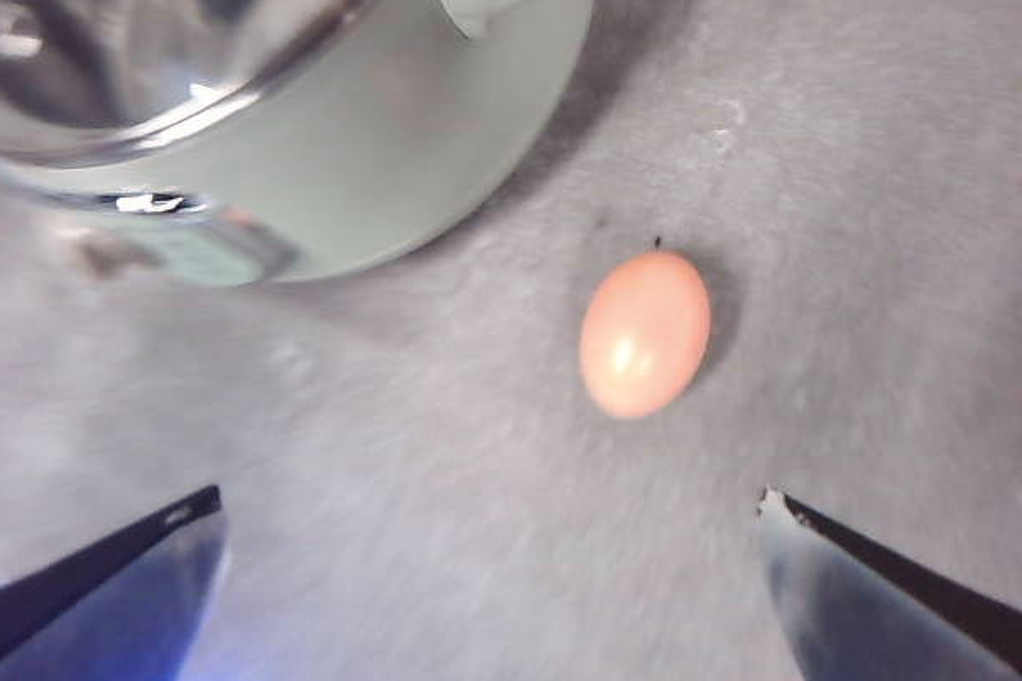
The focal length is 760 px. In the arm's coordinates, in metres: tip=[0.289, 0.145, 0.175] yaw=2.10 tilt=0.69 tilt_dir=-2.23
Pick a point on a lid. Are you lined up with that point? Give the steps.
Lid: at (81, 58)
Where the gripper would land if it went straight down: (619, 537)
Offset right in the picture ≈ -0.203 m
Offset up in the picture ≈ 0.190 m
Picture right, in the arm's axes = (cos(yaw), sin(yaw)) = (cos(2.10), sin(2.10)) = (-0.505, 0.863)
Picture up, in the arm's axes = (-sin(yaw), cos(yaw)) = (-0.863, -0.505)
Move = offset right * picture right + offset up * picture up = -0.203 * (-0.505, 0.863) + 0.190 * (-0.863, -0.505) = (-0.061, -0.271) m
New position = tip + move = (0.289, 0.145) + (-0.061, -0.271) = (0.228, -0.126) m
Distance to move = sqrt((-0.061)^2 + (-0.271)^2) = 0.278 m
Lined up (within 0.02 m)? 0.278 >= 0.02, so no
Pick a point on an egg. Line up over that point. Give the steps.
Egg: at (644, 335)
Where the gripper would land if it went straight down: (619, 537)
Offset right in the picture ≈ 0.016 m
Offset up in the picture ≈ 0.066 m
Picture right, in the arm's axes = (cos(yaw), sin(yaw)) = (cos(2.10), sin(2.10)) = (-0.505, 0.863)
Picture up, in the arm's axes = (-sin(yaw), cos(yaw)) = (-0.863, -0.505)
Move = offset right * picture right + offset up * picture up = 0.016 * (-0.505, 0.863) + 0.066 * (-0.863, -0.505) = (-0.065, -0.020) m
New position = tip + move = (0.289, 0.145) + (-0.065, -0.020) = (0.224, 0.125) m
Distance to move = sqrt((-0.065)^2 + (-0.020)^2) = 0.068 m
Already lined up (within 0.02 m)? 0.068 >= 0.02, so no
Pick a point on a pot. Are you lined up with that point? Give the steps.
Pot: at (228, 120)
Where the gripper would land if it went straight down: (619, 537)
Offset right in the picture ≈ -0.083 m
Offset up in the picture ≈ 0.106 m
Picture right, in the arm's axes = (cos(yaw), sin(yaw)) = (cos(2.10), sin(2.10)) = (-0.505, 0.863)
Picture up, in the arm's axes = (-sin(yaw), cos(yaw)) = (-0.863, -0.505)
Move = offset right * picture right + offset up * picture up = -0.083 * (-0.505, 0.863) + 0.106 * (-0.863, -0.505) = (-0.050, -0.125) m
New position = tip + move = (0.289, 0.145) + (-0.050, -0.125) = (0.239, 0.020) m
Distance to move = sqrt((-0.050)^2 + (-0.125)^2) = 0.135 m
Lined up (within 0.02 m)? 0.135 >= 0.02, so no
